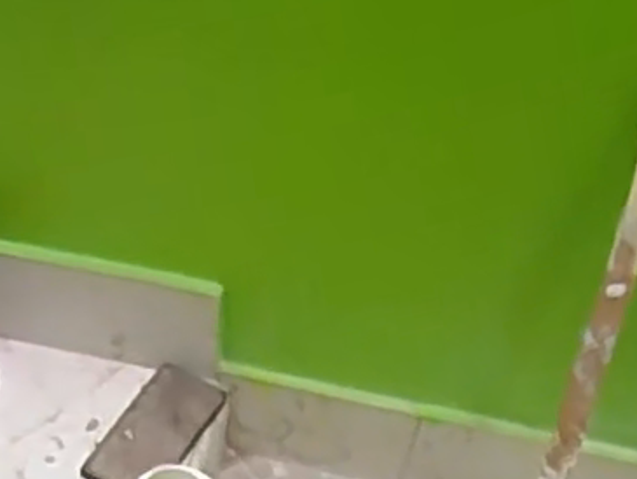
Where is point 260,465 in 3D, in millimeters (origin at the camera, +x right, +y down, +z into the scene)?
(-45, 178, 858)

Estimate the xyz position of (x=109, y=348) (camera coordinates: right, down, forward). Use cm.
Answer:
(-15.7, 8.2, 81.3)

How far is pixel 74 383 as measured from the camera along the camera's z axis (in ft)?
2.653

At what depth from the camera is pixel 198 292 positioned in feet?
2.532

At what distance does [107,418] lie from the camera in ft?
2.547

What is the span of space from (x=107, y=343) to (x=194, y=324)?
2.92 inches

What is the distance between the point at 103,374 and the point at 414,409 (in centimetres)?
23.3

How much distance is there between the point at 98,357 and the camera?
81.4cm

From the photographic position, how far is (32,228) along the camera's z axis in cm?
80.2

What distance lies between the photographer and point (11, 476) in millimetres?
731

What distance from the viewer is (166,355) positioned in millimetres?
810

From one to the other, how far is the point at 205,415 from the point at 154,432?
0.042 meters

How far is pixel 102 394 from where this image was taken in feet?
2.617

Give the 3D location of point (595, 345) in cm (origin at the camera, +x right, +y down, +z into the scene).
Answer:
(15.9, 6.1, 64.5)

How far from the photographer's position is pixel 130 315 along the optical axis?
2.644 feet

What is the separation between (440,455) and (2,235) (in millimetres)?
374

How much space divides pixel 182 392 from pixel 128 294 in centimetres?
8.2

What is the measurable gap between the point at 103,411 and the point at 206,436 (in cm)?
7.7
